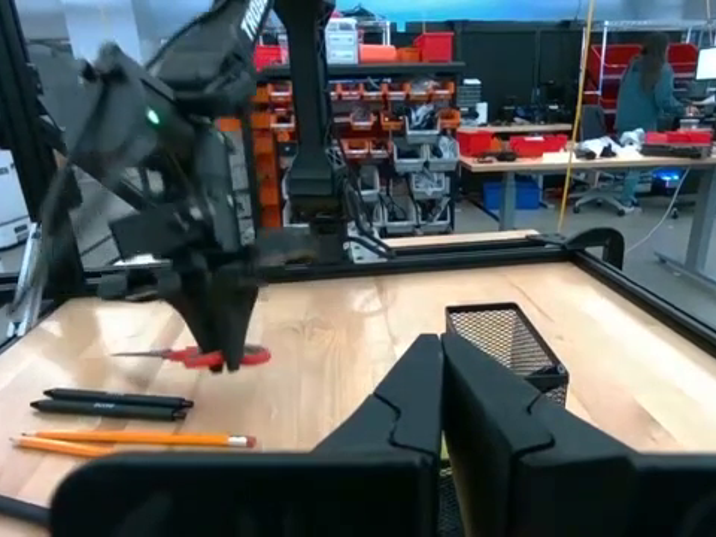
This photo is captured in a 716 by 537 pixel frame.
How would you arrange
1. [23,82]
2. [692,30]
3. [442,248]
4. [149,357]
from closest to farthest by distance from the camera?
1. [149,357]
2. [23,82]
3. [442,248]
4. [692,30]

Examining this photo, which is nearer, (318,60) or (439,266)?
(318,60)

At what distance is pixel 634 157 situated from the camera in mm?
2207

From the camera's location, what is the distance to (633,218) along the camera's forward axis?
3.758 meters

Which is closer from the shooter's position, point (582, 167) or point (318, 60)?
point (318, 60)

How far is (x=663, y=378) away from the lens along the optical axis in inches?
16.34

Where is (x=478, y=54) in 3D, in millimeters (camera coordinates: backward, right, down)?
(-4307, 1090, -1941)

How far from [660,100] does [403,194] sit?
7.820 feet

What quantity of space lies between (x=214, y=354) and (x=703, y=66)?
168.04 inches

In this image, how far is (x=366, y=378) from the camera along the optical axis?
17.68 inches

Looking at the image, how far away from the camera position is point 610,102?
3793mm

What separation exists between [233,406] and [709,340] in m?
0.454

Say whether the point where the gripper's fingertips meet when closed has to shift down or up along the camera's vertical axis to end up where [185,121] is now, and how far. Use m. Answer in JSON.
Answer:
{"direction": "up", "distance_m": 0.133}

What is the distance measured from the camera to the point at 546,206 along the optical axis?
4021mm

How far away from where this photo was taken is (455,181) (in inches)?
90.29

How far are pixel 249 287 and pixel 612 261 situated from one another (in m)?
0.579

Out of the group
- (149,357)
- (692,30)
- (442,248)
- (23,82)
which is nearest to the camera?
(149,357)

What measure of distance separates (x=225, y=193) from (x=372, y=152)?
6.288 feet

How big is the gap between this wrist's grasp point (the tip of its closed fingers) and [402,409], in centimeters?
4.1

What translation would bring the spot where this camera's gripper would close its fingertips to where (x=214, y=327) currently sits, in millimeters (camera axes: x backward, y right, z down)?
(-282, -131, 28)

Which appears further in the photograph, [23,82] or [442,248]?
[442,248]

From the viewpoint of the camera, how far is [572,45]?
4.298 metres

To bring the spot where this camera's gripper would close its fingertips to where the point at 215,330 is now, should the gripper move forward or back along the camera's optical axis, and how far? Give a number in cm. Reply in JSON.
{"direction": "forward", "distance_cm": 28.2}

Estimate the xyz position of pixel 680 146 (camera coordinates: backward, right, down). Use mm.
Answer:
(-2212, 1555, -586)

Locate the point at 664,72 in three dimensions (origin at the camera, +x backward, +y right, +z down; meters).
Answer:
(-3.326, 2.214, -1.419)

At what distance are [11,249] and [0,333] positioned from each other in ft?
11.014

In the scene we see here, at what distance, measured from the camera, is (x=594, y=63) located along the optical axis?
3.831 m
